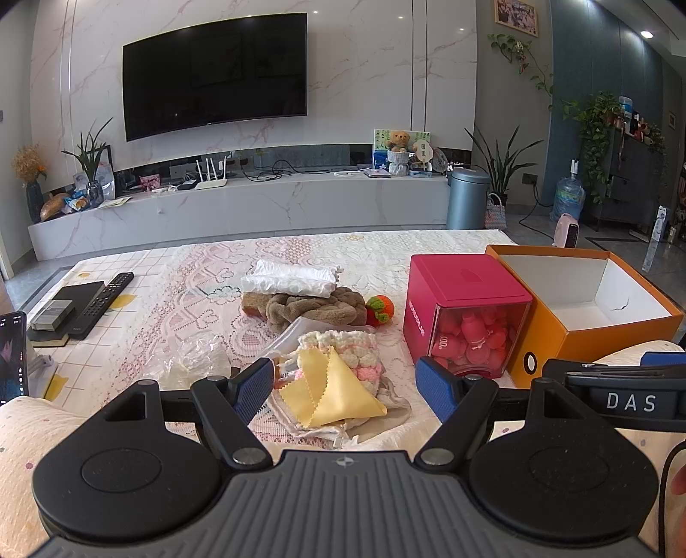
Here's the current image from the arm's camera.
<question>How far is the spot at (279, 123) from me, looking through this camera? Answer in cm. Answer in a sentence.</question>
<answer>In this image, the depth of the spot at (279, 123) is roughly 180 cm.</answer>
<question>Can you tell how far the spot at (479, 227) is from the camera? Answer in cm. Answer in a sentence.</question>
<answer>In this image, the depth of the spot at (479, 227) is roughly 185 cm.</answer>
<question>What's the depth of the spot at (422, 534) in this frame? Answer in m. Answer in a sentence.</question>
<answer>The distance between the lens and the spot at (422, 534) is 0.04 m.</answer>
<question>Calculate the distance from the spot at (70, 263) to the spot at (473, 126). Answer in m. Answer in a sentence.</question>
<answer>Between the spot at (70, 263) and the spot at (473, 126), the distance is 3.02 m.</answer>
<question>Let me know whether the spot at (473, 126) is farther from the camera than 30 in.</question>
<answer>Yes</answer>
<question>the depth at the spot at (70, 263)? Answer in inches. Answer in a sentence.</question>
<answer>The camera is separated from the spot at (70, 263) by 64 in.</answer>
